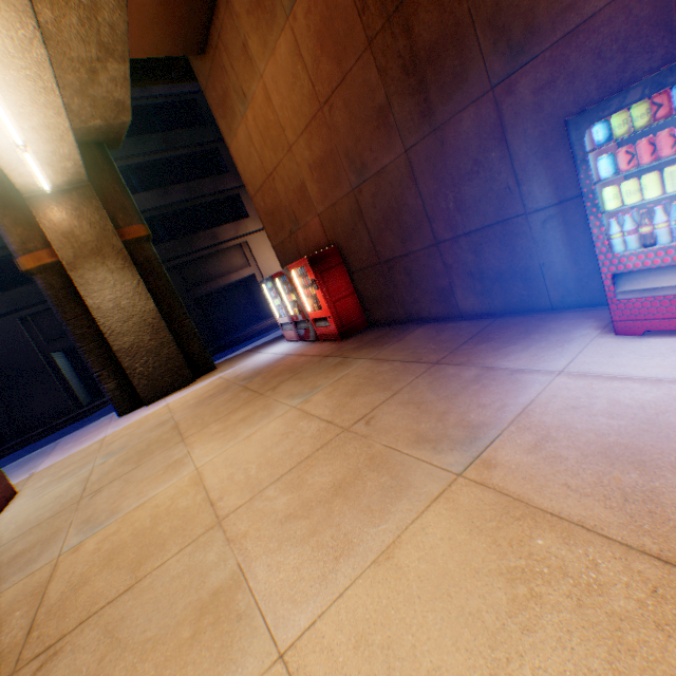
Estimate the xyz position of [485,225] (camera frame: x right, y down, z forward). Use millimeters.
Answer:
(2059, -1572, 4723)

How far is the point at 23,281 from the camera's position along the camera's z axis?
17.5 metres

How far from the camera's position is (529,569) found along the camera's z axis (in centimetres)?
163

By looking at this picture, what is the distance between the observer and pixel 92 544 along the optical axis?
3.56 metres

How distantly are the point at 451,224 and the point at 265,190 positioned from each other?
19.5ft

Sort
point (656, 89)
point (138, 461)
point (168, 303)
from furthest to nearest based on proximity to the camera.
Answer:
1. point (168, 303)
2. point (138, 461)
3. point (656, 89)

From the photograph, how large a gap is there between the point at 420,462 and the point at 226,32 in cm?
958

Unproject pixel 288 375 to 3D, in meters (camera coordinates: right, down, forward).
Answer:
(-0.98, 0.75, 6.77)

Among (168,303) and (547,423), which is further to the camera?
(168,303)

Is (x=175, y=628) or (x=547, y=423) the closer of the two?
(x=175, y=628)

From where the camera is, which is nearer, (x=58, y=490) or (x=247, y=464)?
(x=247, y=464)

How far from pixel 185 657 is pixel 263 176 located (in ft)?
30.8

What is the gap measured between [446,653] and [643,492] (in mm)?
1291

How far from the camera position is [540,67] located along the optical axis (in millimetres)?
3496

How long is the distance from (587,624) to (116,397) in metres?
11.2

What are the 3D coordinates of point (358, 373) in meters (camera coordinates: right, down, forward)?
(0.32, 0.55, 5.24)

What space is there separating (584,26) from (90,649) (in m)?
6.38

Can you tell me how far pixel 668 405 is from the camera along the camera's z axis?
2236 millimetres

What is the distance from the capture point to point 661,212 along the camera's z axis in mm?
2789

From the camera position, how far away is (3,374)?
16.6 metres

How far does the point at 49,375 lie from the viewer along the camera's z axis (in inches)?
687

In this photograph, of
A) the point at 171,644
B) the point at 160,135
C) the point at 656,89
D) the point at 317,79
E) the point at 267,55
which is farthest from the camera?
the point at 160,135

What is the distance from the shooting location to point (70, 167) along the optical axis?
8.15 m
